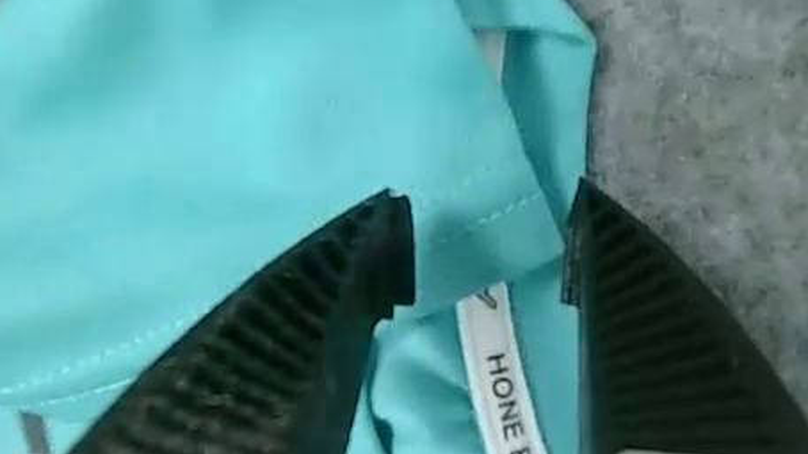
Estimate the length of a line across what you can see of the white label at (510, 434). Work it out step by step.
Actual size ≈ 1.0 cm
Opposite edges: (482, 442), (537, 427)
Size in the image = √((537 - 482)² + (442 - 427)²) = 57 px
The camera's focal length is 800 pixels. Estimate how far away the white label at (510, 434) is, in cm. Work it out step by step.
Depth = focal length · actual size / size in the image = 800 · 1.0 / 57 = 14.0 cm
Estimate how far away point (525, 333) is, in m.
0.141
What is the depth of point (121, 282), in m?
0.148
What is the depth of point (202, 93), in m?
0.145
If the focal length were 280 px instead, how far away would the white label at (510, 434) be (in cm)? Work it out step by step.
Depth = focal length · actual size / size in the image = 280 · 1.0 / 57 = 4.9 cm
